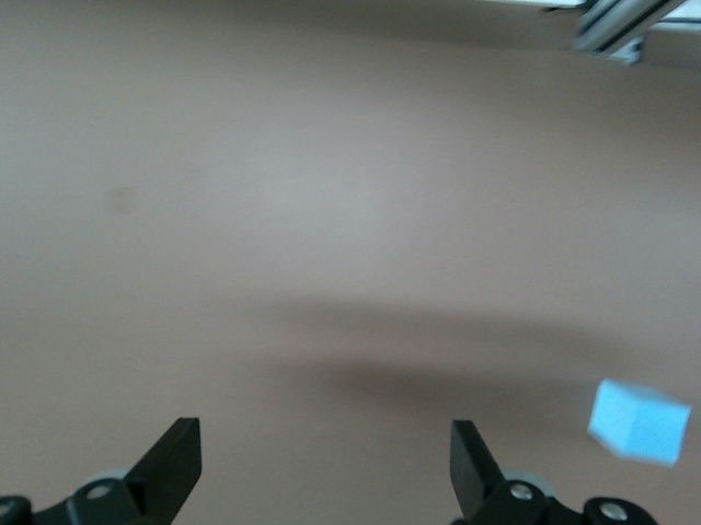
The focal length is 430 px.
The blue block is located 445 millimetres from the end effector's fingertips.
